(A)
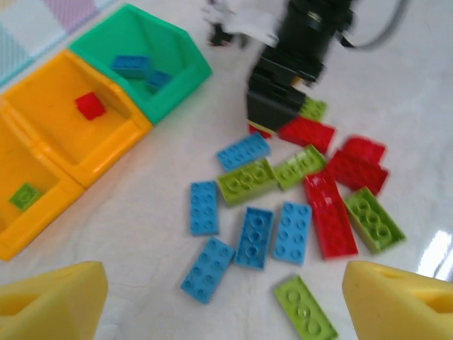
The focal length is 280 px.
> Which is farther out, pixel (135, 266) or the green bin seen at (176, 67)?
The green bin seen at (176, 67)
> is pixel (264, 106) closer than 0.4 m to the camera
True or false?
True
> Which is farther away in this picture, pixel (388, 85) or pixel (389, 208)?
Pixel (388, 85)
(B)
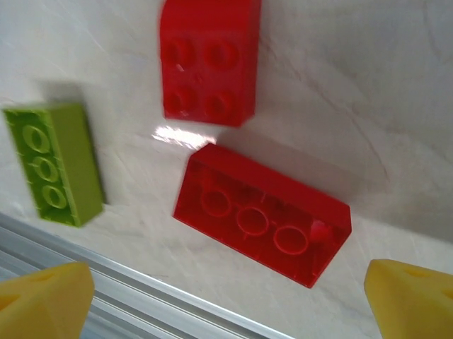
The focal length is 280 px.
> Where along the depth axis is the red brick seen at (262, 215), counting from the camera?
0.113 m
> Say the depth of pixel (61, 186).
0.146 m
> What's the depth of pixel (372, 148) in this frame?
0.102 m
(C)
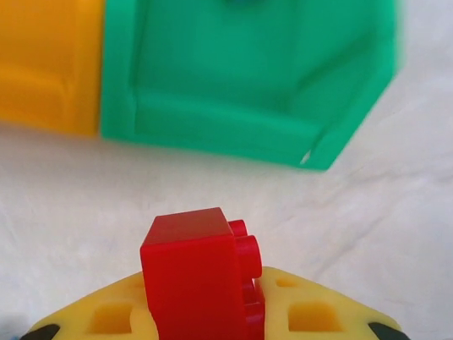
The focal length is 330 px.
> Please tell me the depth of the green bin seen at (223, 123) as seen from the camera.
0.156 m
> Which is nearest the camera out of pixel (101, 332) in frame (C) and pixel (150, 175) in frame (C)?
Pixel (101, 332) in frame (C)
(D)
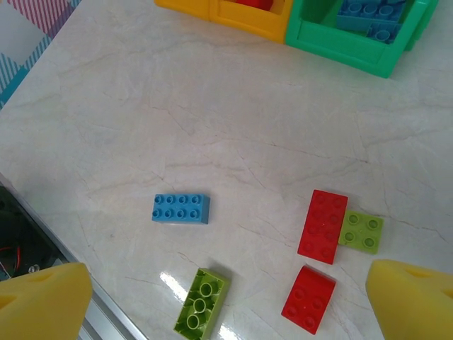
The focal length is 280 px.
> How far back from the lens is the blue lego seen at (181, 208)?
0.313 m
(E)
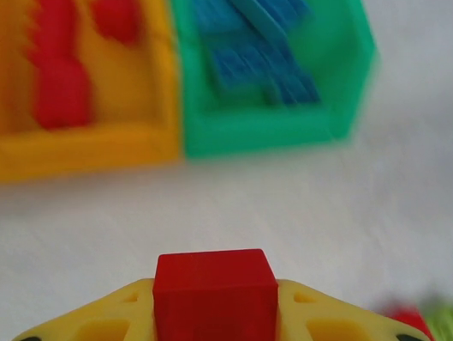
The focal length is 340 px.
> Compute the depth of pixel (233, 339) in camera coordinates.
0.080 m
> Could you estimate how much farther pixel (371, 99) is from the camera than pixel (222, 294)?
0.215 m
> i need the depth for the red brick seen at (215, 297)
0.078 m
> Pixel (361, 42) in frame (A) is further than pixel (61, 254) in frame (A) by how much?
0.085 m
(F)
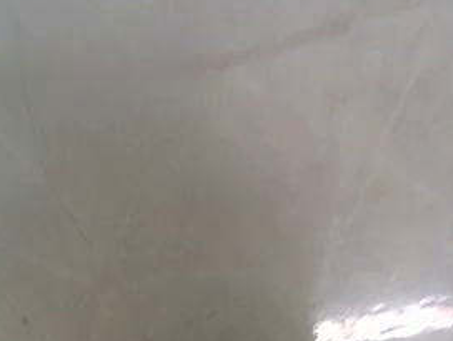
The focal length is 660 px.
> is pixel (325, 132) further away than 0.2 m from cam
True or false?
False
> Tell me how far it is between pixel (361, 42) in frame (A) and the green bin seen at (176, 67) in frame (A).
0.298 m
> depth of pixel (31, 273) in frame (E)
0.217 m
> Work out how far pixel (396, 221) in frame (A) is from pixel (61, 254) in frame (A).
0.401 m
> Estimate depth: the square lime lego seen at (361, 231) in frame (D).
0.242 m
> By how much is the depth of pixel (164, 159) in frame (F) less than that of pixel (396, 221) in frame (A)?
0.199 m
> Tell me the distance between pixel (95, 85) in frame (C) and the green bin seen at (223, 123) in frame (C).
0.059 m
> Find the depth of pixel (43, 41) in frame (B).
0.137 m
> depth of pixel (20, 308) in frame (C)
0.165 m
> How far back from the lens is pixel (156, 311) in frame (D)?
0.305 m
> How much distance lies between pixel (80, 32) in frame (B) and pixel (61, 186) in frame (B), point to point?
0.077 m
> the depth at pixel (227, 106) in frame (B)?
0.094 m
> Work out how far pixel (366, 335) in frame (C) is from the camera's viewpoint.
0.060 m
